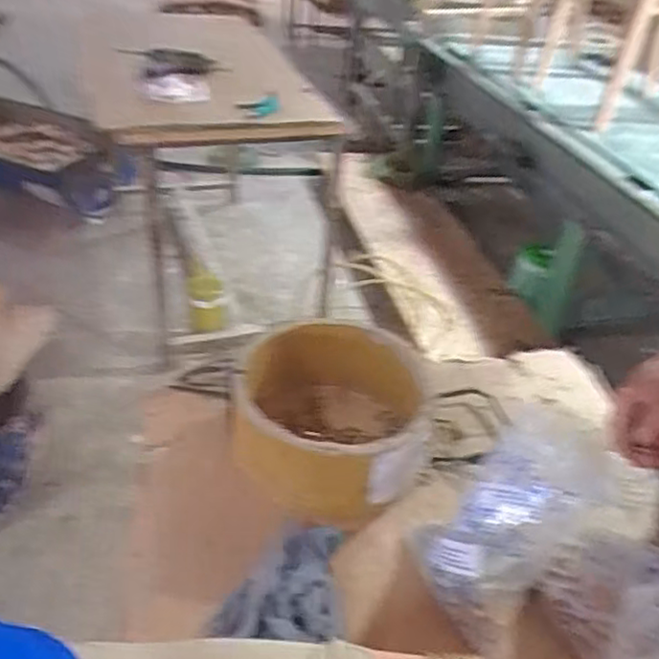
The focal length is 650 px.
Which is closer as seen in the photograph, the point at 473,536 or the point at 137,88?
the point at 473,536

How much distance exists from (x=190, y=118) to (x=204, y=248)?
1.12 metres

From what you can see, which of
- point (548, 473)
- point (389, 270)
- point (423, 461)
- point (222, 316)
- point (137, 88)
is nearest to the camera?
point (548, 473)

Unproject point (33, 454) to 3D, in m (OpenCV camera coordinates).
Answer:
(-0.717, 0.302, 1.582)

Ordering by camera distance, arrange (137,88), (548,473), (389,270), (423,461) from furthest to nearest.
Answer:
(389,270) > (137,88) > (423,461) > (548,473)

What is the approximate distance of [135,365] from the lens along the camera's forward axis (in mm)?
2169

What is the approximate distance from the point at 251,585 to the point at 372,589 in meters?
0.13

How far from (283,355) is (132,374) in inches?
54.28

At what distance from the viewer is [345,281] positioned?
8.523 feet

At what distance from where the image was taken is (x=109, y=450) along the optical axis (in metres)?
1.86

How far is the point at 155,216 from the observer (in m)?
2.85

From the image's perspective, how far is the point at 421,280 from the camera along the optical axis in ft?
8.27

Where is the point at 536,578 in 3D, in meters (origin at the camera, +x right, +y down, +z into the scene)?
(0.197, 0.236, 0.622)

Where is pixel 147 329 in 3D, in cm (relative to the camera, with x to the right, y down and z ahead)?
(-65.7, -0.2, 235.5)

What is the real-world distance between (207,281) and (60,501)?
823 mm

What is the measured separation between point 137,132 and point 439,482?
1.26 metres

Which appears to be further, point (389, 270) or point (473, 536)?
point (389, 270)

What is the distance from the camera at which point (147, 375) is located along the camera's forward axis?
207.6 cm

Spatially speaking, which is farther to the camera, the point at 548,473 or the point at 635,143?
the point at 635,143

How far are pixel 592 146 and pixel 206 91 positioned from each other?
4.955ft

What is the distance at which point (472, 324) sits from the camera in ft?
7.92

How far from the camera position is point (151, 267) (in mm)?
2547

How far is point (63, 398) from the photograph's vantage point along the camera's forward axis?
2001mm
